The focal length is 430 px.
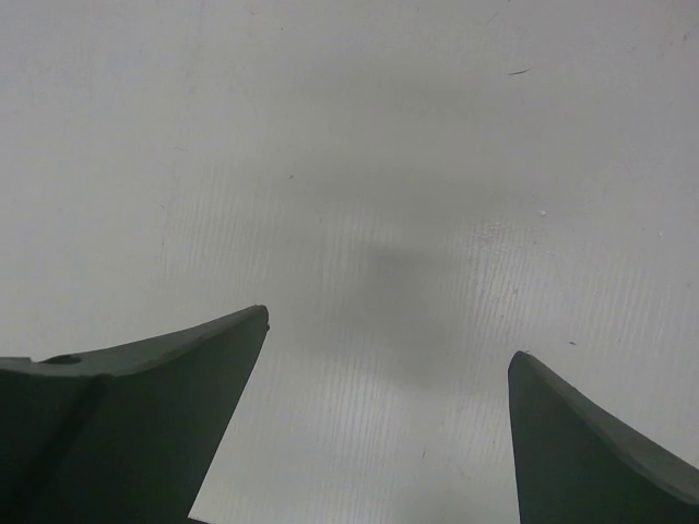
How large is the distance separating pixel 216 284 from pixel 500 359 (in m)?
0.218

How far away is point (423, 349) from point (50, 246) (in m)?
0.290

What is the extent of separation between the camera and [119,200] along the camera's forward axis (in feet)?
0.997

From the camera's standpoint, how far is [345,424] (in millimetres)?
312

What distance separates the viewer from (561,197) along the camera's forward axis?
30.6 cm

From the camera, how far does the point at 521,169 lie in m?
0.305

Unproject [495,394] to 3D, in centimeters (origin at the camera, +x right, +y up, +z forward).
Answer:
(10.5, -8.5, 31.1)

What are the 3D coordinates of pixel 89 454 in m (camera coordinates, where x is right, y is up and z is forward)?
(-0.047, -0.030, 0.072)

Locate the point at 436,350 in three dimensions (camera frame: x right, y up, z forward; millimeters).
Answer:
(60, -52, 309)

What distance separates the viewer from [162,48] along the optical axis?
0.301m

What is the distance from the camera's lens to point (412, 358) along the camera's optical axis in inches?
12.17

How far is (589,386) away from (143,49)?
16.56 inches

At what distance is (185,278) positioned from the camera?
30.6 cm

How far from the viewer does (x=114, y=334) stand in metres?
0.307

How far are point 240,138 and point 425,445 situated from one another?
26.8cm

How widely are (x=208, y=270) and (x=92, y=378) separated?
246mm

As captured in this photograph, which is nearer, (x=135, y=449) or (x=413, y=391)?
(x=135, y=449)

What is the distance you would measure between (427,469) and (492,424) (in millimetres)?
60

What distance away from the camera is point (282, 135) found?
304 millimetres

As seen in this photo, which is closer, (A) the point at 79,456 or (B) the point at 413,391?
(A) the point at 79,456

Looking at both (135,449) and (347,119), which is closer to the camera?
(135,449)
